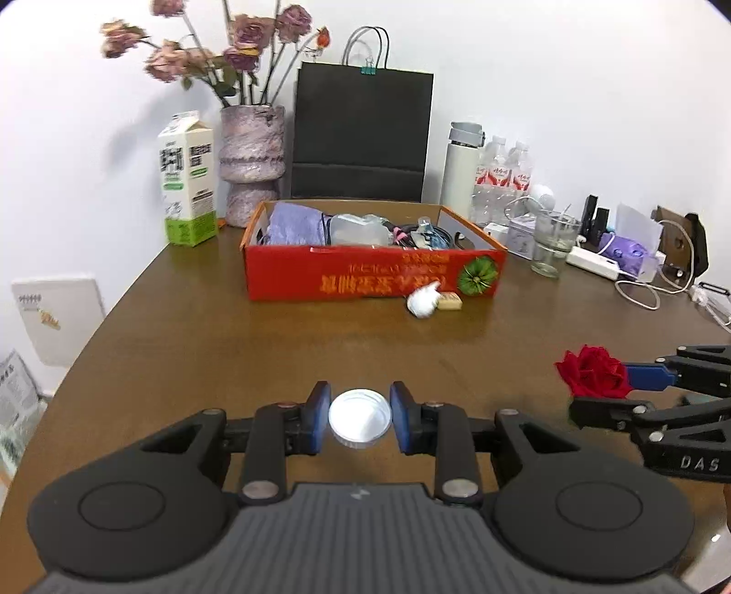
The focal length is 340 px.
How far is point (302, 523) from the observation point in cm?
5.0

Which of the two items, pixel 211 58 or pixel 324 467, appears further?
pixel 211 58

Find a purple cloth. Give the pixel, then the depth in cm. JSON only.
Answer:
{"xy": [295, 226], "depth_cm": 48.2}

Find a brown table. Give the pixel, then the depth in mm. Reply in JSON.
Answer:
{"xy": [192, 338], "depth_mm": 322}

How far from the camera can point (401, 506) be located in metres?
0.06

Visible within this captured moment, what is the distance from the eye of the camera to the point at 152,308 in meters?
0.36

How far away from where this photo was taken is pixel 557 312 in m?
0.43

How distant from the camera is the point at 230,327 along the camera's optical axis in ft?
1.13

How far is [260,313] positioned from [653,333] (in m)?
0.59

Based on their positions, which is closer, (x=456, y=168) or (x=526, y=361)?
(x=526, y=361)

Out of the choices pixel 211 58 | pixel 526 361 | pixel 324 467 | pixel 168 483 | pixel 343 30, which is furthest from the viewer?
pixel 343 30

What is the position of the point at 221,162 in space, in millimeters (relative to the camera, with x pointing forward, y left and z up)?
(571, 267, 273)

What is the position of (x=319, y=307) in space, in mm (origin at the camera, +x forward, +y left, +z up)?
(391, 49, -2)

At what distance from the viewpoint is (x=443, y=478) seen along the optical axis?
64mm

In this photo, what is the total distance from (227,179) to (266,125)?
124 mm

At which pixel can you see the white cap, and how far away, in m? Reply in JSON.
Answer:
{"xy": [360, 418], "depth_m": 0.133}

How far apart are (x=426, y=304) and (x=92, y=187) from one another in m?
0.83

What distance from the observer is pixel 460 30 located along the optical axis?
0.55 meters

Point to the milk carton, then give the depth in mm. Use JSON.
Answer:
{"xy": [188, 178], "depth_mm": 472}

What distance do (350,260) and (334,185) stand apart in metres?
0.30

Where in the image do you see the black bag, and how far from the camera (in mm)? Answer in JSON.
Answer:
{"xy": [363, 137], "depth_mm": 577}

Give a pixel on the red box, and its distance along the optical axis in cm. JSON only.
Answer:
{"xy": [366, 277], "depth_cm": 39.4}

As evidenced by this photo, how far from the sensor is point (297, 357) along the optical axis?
1.030ft
